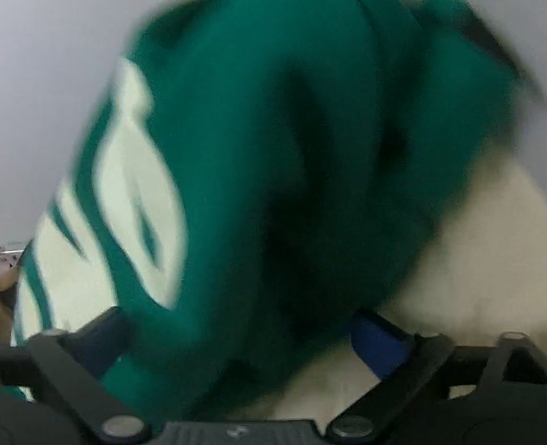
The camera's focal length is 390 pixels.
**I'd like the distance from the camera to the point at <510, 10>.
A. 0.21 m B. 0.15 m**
B. 0.15 m

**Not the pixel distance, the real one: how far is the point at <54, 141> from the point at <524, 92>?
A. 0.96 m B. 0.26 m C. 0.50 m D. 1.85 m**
D. 1.85 m

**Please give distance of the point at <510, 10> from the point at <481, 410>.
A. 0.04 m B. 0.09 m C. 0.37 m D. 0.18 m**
D. 0.18 m

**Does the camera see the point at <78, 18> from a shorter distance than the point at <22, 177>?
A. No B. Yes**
B. Yes

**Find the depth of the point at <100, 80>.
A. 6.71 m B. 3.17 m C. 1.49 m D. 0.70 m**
C. 1.49 m

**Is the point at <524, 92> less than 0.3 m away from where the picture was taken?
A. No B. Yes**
B. Yes

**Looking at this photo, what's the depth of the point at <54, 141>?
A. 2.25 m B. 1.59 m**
B. 1.59 m

